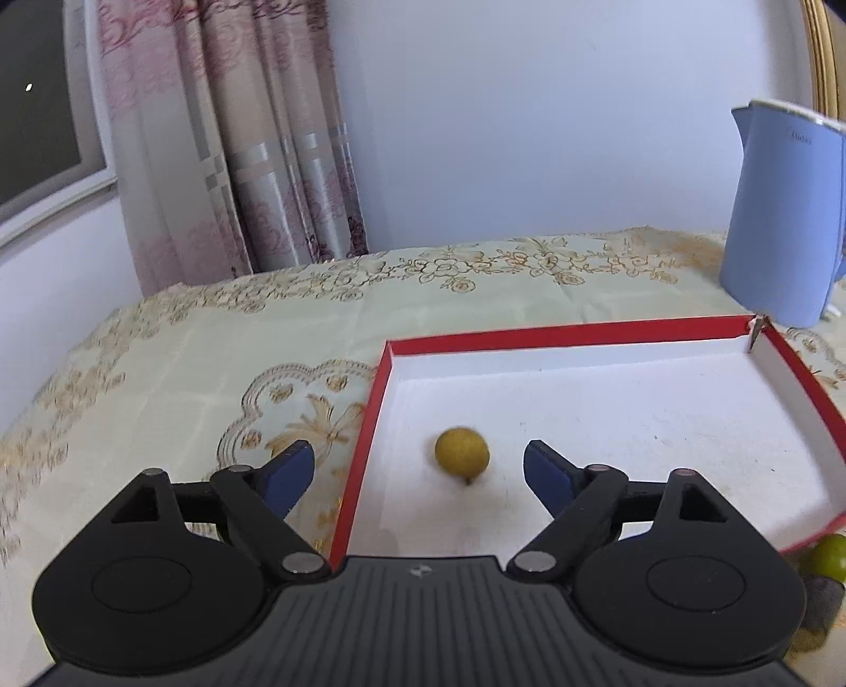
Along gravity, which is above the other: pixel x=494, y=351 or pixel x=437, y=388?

It's pixel x=494, y=351.

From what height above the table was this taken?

It's 19.6cm up.

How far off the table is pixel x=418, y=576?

Its height is 13.4cm.

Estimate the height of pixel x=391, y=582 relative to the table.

It's 13.5cm up.

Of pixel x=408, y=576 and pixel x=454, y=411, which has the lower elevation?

It's pixel x=454, y=411.

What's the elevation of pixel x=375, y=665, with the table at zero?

Its height is 14.2cm.

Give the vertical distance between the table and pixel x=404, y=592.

Its height is 13.6cm.

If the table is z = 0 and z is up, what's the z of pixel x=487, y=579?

Its height is 13.3cm.

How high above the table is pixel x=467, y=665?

Its height is 14.0cm.

